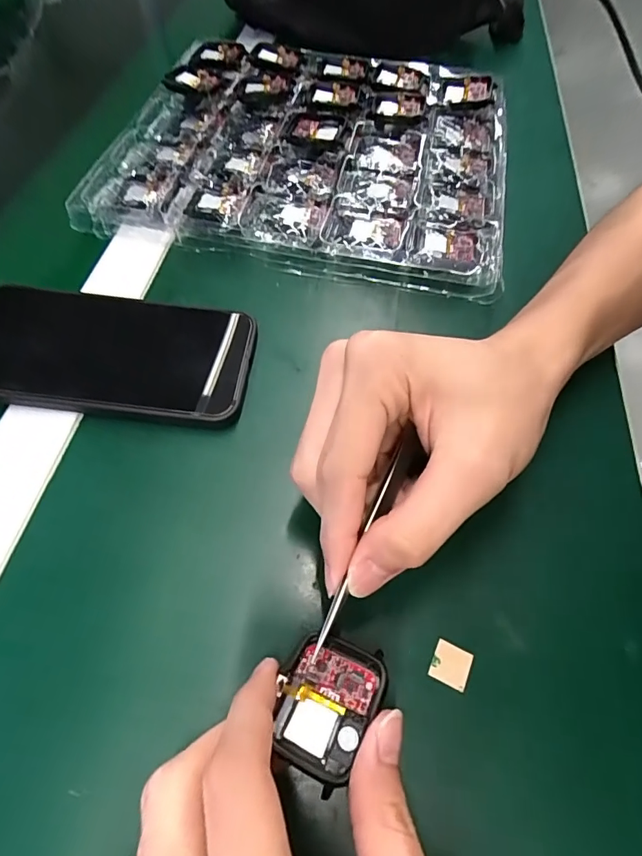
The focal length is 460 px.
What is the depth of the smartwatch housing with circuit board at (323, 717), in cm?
17.0
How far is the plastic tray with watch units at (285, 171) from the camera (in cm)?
36.2
